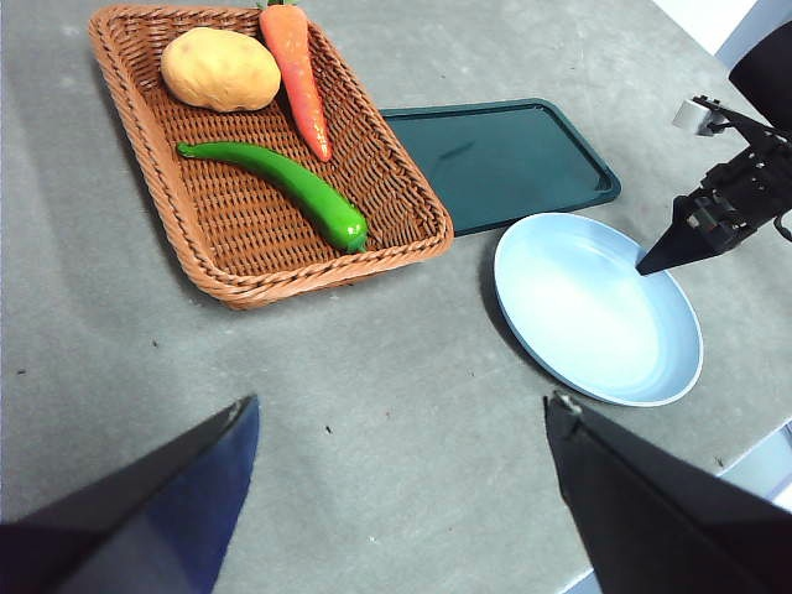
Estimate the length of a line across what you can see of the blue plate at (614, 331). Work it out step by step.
Physical span ≈ 19.7 cm
Opposite edges: (510, 228), (683, 394)
Span in pixels = √((683 − 510)² + (394 − 228)²) = 240 px
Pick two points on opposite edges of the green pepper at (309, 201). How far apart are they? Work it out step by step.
Physical span ≈ 14.3 cm
Opposite edges: (211, 142), (366, 235)
Span in pixels = √((366 − 211)² + (235 − 142)²) = 181 px
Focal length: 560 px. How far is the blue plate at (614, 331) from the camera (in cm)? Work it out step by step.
Depth = focal length × physical span ÷ span in pixels = 560 × 19.7 ÷ 240 = 46.0 cm
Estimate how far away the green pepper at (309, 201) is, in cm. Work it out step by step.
Depth = focal length × physical span ÷ span in pixels = 560 × 14.3 ÷ 181 = 44.2 cm
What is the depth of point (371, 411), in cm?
38.3
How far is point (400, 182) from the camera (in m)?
0.446
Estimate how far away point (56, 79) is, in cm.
45.9
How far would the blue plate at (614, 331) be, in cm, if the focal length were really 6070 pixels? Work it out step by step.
Depth = focal length × physical span ÷ span in pixels = 6070 × 19.7 ÷ 240 = 498.2 cm
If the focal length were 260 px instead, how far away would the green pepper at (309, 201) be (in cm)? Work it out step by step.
Depth = focal length × physical span ÷ span in pixels = 260 × 14.3 ÷ 181 = 20.5 cm
